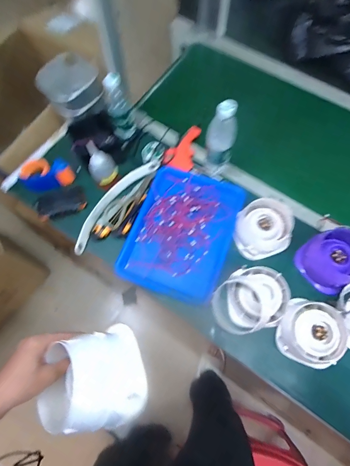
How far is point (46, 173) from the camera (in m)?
0.762
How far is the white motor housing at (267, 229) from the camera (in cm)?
68.4
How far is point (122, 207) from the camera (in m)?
0.752
